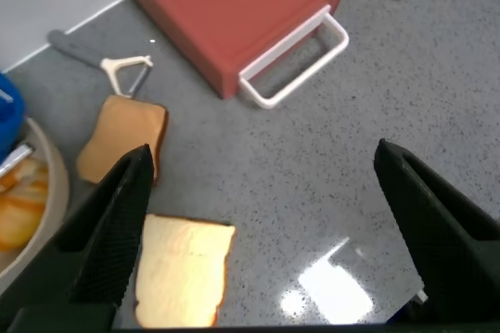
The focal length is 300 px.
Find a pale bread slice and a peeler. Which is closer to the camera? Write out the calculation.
Pale bread slice: pixel (181, 275), depth ≈ 34.3 cm
Peeler: pixel (82, 53), depth ≈ 39.6 cm
Comparison: 34.3 < 39.6
Closer: pale bread slice
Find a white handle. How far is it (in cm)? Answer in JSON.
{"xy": [321, 18], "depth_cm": 38.2}
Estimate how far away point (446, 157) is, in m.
0.399
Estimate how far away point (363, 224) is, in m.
0.379
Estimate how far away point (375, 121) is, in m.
0.405
